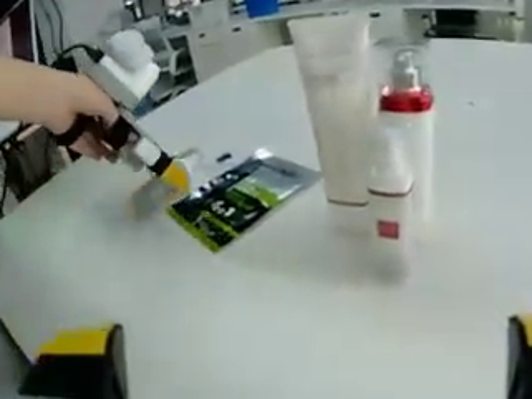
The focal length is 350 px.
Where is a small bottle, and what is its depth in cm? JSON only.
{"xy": [393, 221], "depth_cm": 22.4}
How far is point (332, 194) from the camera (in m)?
0.296
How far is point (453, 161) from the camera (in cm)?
38.6
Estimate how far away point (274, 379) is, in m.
0.195
